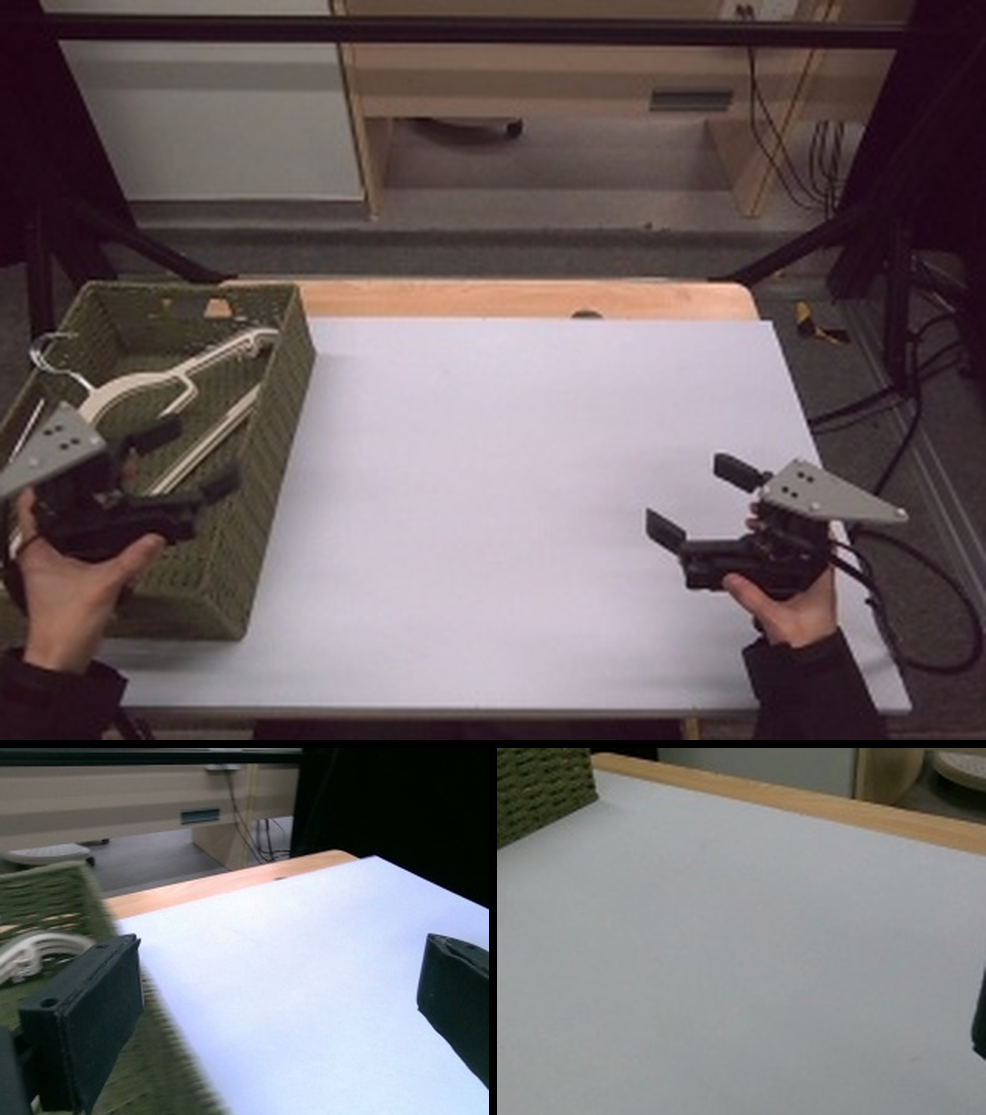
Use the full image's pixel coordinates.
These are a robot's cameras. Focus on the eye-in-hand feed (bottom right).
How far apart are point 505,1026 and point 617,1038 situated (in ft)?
0.235

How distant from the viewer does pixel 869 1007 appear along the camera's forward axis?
0.302m

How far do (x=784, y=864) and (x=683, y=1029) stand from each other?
0.190 m

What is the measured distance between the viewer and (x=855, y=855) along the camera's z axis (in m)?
0.435

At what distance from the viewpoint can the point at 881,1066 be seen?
0.270 m

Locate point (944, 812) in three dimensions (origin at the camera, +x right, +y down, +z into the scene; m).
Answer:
(0.683, -0.406, 1.811)

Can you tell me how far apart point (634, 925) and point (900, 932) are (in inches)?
7.23

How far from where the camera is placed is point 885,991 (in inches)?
12.27

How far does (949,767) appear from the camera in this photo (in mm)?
1861

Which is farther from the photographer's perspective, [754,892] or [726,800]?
[726,800]

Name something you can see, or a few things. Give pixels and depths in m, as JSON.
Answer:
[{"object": "white table", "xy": [747, 970], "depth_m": 0.329}]

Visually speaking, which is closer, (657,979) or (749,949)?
(657,979)

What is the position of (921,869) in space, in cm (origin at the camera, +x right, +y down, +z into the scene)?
(13.8, -4.9, 41.4)

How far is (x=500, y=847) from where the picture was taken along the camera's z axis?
18.71 inches

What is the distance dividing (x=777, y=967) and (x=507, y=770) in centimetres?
32.4

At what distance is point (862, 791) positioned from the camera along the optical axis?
62.43 inches

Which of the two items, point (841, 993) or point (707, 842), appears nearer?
point (841, 993)

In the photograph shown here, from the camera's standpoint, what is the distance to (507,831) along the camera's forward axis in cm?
47.5
